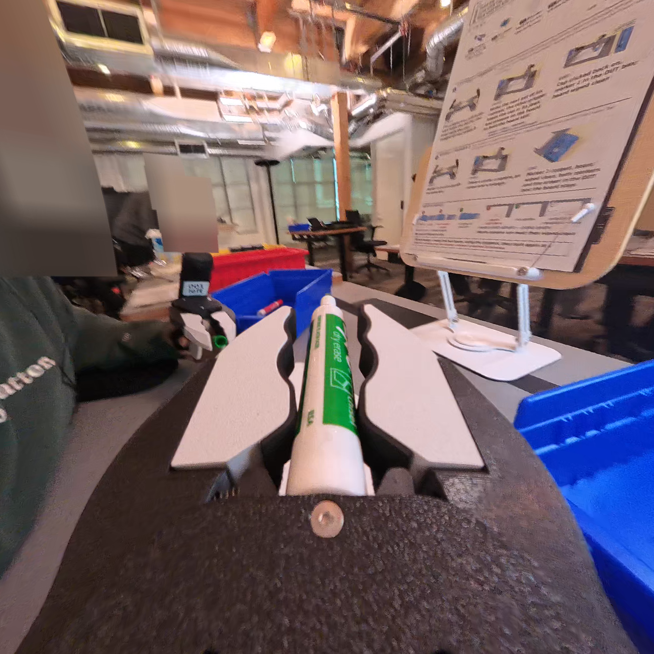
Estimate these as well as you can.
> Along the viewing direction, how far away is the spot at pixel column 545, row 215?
351 mm
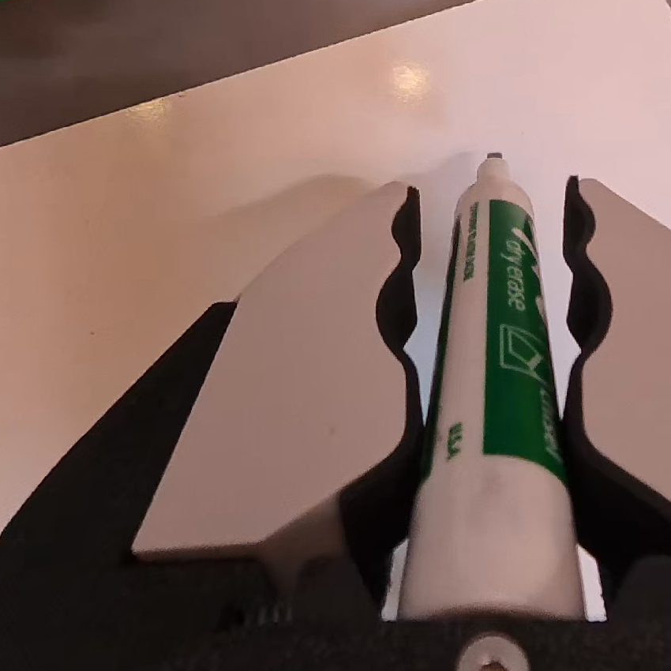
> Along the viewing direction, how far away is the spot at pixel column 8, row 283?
213 mm
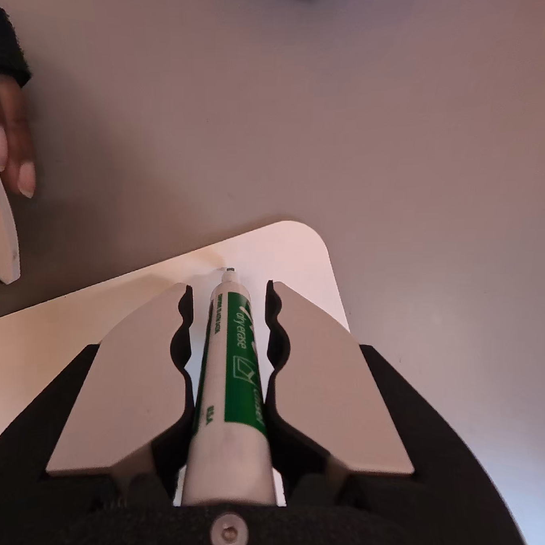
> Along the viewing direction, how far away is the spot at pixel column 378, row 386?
82 mm
